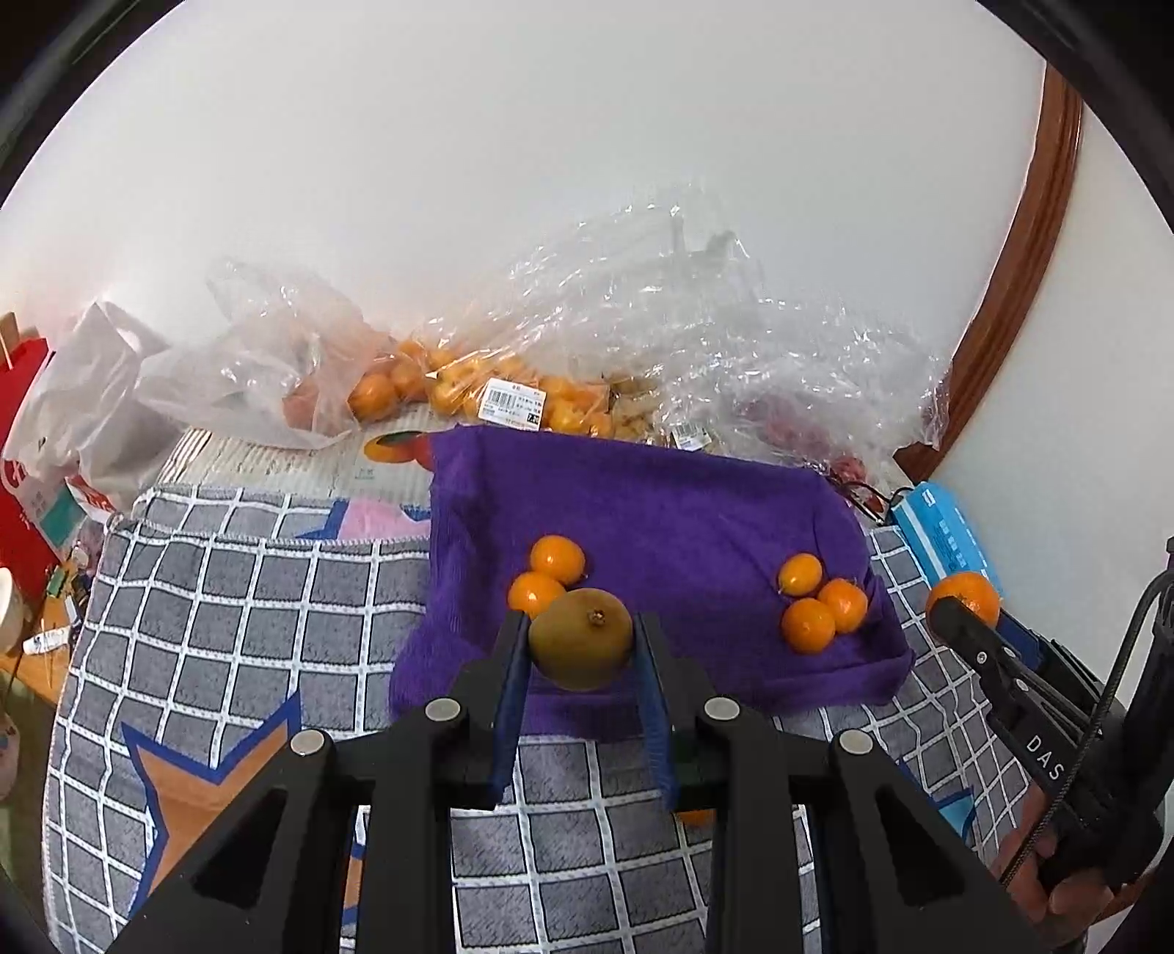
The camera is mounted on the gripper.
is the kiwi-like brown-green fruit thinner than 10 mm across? No
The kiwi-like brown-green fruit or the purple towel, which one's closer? kiwi-like brown-green fruit
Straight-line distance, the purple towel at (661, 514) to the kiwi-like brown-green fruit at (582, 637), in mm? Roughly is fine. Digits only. 261
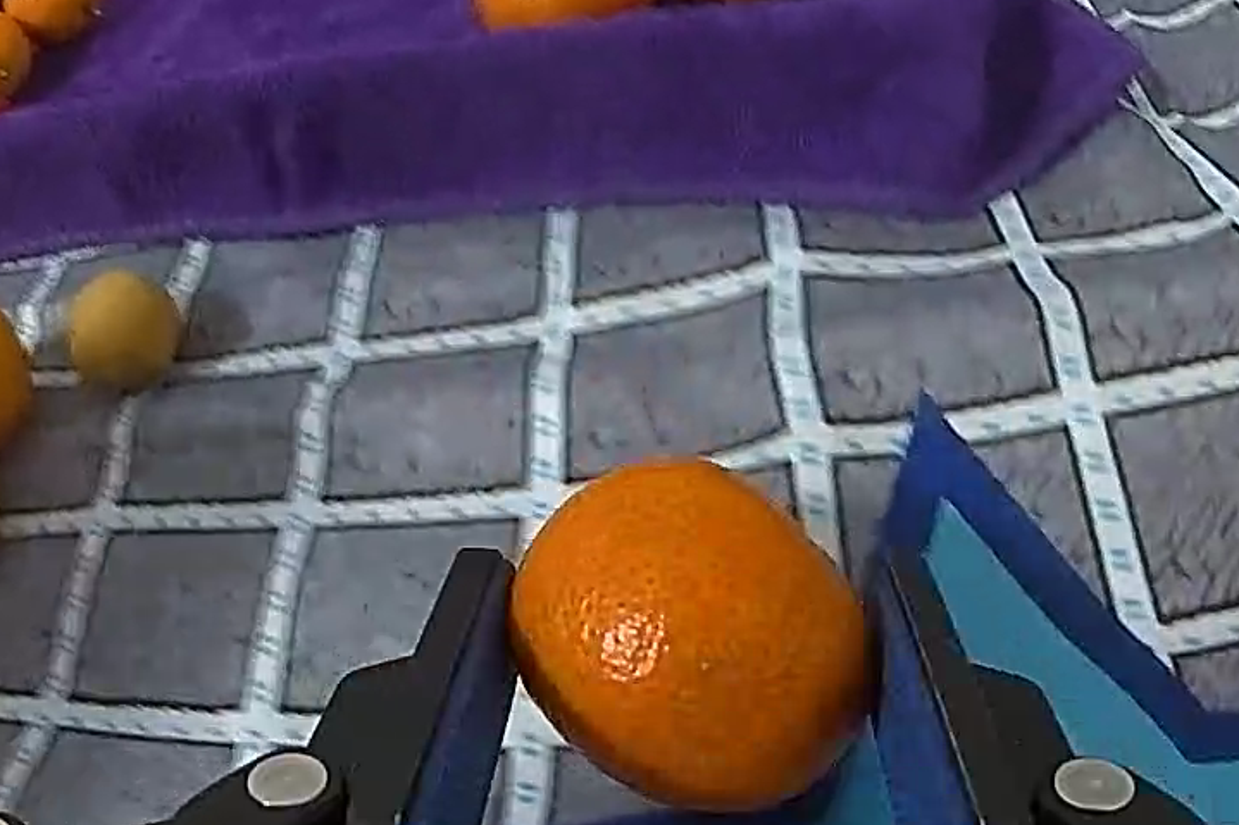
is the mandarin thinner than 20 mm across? No
